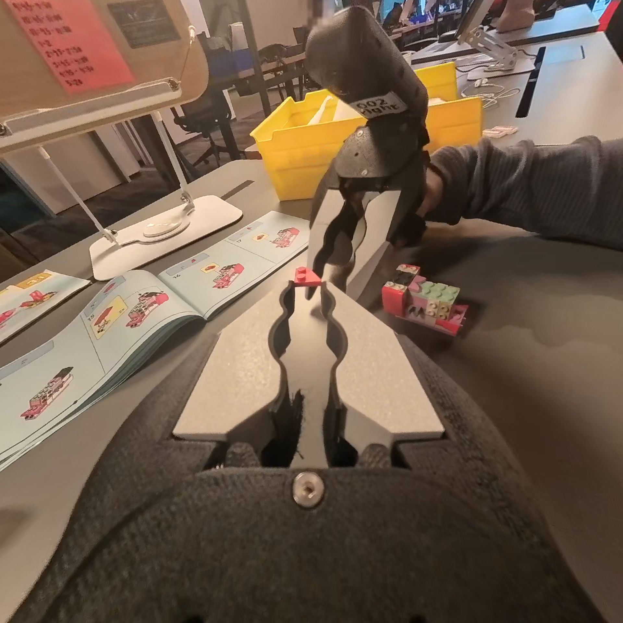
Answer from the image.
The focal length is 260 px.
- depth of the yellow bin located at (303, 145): 35.6cm
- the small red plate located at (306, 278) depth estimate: 14.8cm
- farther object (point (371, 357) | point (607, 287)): point (607, 287)
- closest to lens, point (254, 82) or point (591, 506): point (591, 506)
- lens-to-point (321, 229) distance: 23.7cm
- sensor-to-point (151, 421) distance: 6.6cm
